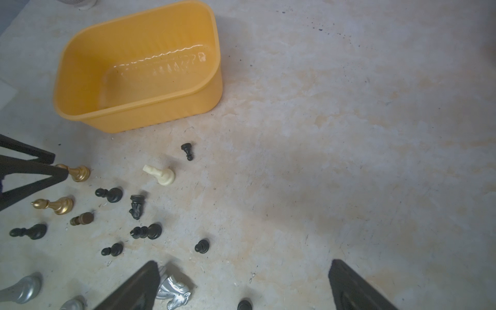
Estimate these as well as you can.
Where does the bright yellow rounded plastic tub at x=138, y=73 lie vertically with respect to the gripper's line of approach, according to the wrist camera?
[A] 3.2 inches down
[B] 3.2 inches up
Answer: B
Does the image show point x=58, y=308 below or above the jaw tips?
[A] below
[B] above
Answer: A
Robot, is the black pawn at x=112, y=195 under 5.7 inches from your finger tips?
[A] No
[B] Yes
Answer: A
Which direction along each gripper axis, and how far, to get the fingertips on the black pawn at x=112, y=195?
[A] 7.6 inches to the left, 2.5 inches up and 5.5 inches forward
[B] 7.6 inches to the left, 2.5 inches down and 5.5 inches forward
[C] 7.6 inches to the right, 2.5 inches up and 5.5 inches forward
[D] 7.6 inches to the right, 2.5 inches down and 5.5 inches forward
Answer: B
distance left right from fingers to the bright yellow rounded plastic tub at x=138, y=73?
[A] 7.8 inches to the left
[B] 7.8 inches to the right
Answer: A
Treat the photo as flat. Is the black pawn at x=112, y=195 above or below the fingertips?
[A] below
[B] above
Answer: B
